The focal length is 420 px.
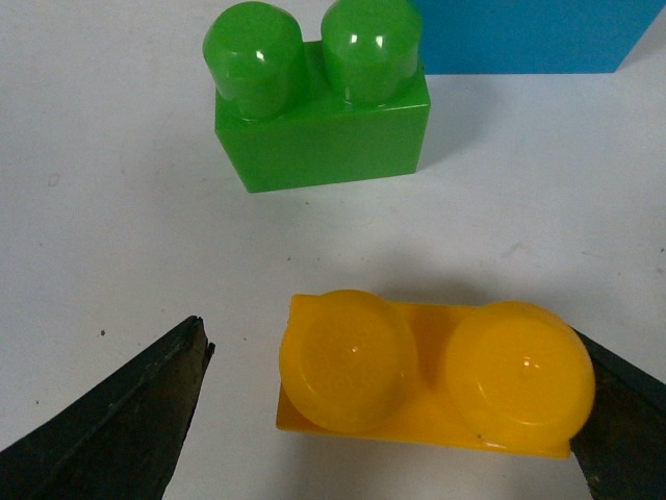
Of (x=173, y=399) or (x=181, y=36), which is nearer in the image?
(x=173, y=399)

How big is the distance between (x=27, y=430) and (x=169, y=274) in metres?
0.06

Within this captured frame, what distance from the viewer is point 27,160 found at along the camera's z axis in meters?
0.17

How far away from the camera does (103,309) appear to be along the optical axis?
14.3 centimetres

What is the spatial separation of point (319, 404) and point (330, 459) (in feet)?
0.19

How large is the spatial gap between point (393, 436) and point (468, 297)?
6.5 centimetres

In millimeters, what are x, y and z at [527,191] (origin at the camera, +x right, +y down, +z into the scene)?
(71, -24, 149)

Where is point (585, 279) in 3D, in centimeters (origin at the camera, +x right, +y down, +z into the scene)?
(8.4, 0.8, 13.6)

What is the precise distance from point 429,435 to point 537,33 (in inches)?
5.60

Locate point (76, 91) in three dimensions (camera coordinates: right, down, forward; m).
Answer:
(-0.112, -0.073, 0.181)

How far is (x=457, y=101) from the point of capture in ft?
0.54

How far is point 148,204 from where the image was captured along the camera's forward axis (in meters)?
0.16

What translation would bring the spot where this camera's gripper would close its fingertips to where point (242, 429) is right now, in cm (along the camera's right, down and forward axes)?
(-3.7, 3.4, 2.3)

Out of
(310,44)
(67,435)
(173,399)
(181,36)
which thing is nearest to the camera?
(67,435)

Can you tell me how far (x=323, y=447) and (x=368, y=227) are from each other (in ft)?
0.24

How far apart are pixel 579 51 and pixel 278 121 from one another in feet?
0.40

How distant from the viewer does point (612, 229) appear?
0.14 metres

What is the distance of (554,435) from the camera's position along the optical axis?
0.07 m

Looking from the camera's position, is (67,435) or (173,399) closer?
(67,435)

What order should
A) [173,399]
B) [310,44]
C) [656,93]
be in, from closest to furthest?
[173,399] < [310,44] < [656,93]

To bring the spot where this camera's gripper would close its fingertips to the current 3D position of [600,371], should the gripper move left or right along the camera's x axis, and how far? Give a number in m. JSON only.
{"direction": "right", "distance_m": 0.043}

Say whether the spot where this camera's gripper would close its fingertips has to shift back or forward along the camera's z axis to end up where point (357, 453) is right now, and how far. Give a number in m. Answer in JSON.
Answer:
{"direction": "forward", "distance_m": 0.019}

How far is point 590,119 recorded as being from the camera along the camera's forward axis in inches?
6.28

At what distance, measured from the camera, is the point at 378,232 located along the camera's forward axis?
146 mm

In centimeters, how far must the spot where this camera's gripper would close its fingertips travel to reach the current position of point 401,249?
4.9

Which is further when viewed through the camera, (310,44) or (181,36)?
(181,36)

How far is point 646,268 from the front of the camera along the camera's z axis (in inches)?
5.38
